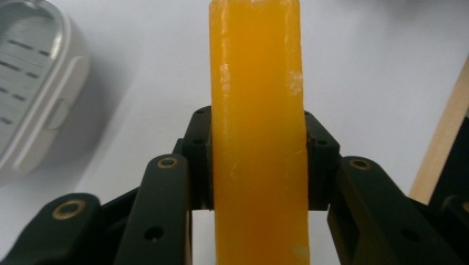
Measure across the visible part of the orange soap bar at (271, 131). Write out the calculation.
Physical span ≈ 3.2 cm
Opposite edges: (213, 133), (306, 131)
Apparent span = √((306 - 213)² + (133 - 131)²) = 93 px
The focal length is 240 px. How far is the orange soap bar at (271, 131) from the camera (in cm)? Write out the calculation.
Distance from the camera = focal length · physical span / apparent span = 240 · 3.2 / 93 = 8.3 cm
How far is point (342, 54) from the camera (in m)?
0.205
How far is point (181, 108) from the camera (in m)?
0.194
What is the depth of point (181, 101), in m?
0.194
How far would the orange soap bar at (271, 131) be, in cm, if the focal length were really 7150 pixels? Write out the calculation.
Distance from the camera = focal length · physical span / apparent span = 7150 · 3.2 / 93 = 246.0 cm
